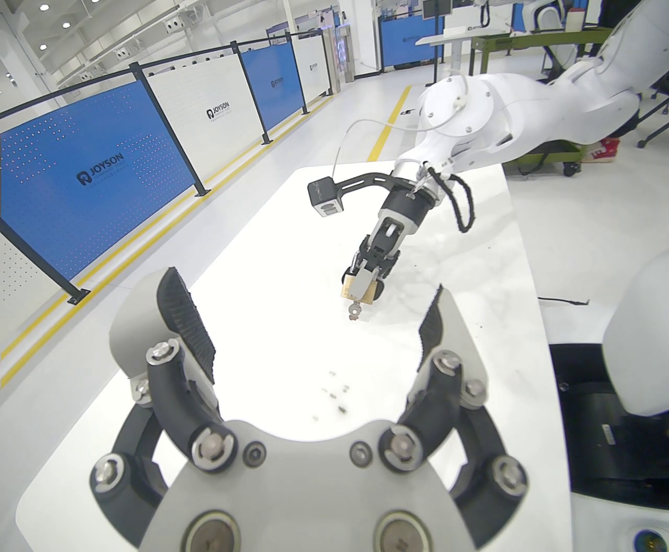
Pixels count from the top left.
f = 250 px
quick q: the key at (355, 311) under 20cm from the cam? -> No.
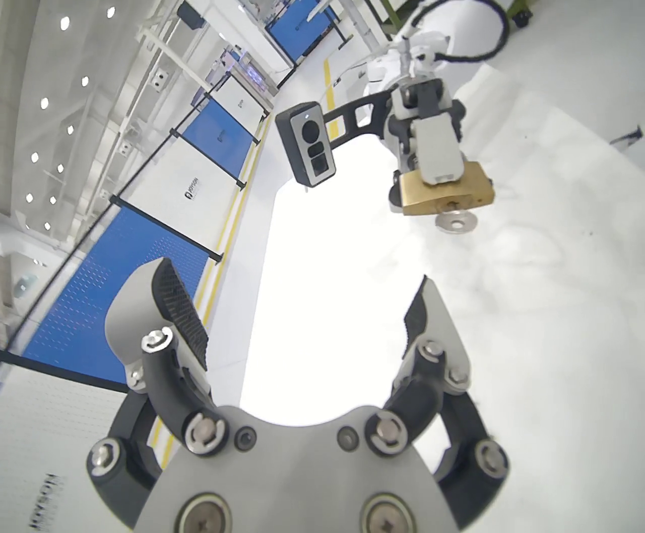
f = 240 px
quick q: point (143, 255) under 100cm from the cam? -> No.
